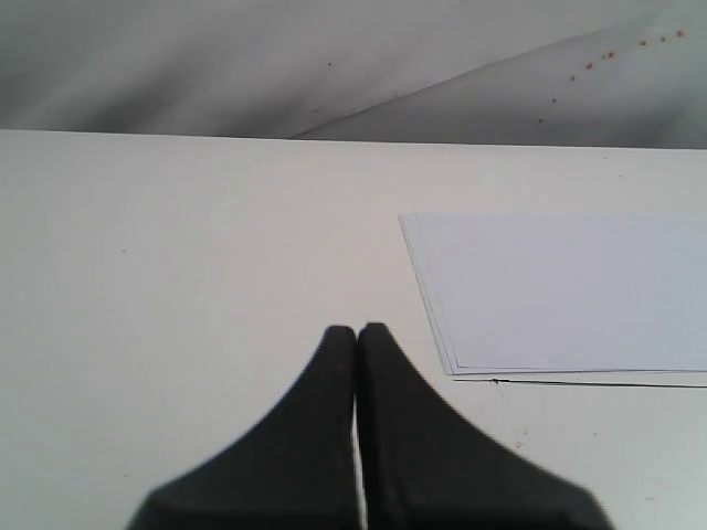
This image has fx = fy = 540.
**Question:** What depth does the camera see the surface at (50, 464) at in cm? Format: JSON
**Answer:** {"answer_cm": 30.3}

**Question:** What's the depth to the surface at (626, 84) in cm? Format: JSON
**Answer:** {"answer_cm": 75.4}

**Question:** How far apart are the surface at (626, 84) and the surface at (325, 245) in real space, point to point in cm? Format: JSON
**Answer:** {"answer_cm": 52.8}

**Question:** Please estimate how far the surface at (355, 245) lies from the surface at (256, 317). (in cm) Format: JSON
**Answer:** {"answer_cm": 12.5}

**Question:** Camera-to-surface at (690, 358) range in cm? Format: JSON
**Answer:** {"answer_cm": 39.8}

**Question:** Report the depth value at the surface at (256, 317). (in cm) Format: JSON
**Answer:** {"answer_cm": 40.8}

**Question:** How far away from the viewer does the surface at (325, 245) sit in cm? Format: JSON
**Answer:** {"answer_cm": 49.1}

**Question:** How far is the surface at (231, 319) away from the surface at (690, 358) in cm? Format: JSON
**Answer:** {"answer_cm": 33.6}

